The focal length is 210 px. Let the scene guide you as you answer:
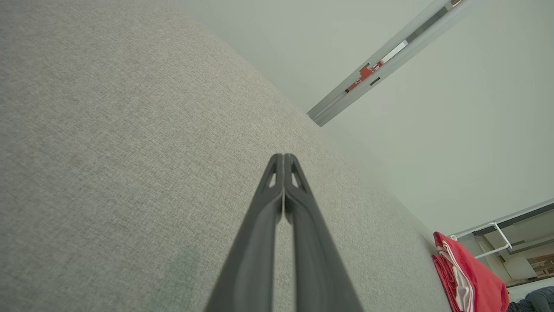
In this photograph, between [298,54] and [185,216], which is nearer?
[185,216]

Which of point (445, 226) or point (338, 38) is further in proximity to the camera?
point (445, 226)

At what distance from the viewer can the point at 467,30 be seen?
0.550 meters

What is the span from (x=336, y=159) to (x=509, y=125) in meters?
0.721

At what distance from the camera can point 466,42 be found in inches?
22.25

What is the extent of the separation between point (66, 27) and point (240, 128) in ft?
0.641

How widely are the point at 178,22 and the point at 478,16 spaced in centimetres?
73.2

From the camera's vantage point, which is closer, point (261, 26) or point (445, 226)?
point (261, 26)

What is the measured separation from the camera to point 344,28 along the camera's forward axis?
1.993 feet

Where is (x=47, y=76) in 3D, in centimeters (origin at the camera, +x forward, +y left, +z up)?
(15.5, 17.8, 5.6)

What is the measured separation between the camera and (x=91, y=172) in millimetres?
142

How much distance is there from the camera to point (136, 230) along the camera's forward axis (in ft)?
0.466

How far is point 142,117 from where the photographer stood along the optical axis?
0.188 metres

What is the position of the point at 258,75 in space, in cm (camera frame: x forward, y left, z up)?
(39.8, 3.4, 14.0)

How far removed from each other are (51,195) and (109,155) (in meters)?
0.042

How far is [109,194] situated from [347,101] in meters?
0.717

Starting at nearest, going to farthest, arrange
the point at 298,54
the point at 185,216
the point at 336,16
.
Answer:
the point at 185,216
the point at 336,16
the point at 298,54

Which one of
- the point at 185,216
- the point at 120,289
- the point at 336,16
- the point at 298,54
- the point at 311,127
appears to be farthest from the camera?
the point at 298,54

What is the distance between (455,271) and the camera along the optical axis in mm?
424

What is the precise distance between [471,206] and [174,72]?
1237mm

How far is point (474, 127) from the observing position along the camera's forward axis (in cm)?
69.5

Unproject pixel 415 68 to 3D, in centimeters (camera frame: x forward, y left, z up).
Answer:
(62.8, -41.8, 24.4)

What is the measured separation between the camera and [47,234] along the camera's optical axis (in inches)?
4.47
